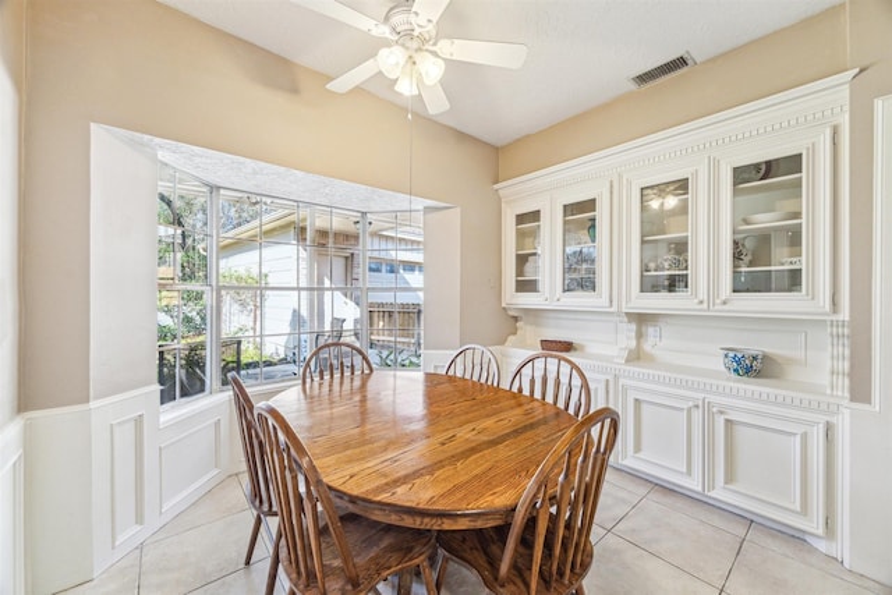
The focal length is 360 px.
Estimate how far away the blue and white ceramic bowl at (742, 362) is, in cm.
225.0
